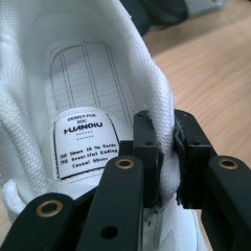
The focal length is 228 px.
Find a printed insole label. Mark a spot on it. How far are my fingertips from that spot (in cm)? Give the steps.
Where the fingertips would meet: at (158, 140), depth ≈ 11.4 cm
Printed insole label: at (86, 144), depth ≈ 12.1 cm
Ahead = object depth - fingertip depth = 12.1 - 11.4 = 0.7 cm
Right of the fingertips ≈ -3.8 cm
Down from the fingertips ≈ 0.3 cm
Total distance = √(ahead² + right² + down²) = √(0.7² + (-3.8)² + 0.3²) = 3.9 cm
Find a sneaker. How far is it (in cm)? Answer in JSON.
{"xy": [74, 94], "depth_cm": 15.7}
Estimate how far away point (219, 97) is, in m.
0.328
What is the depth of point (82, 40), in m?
0.165
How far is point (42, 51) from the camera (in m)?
0.157
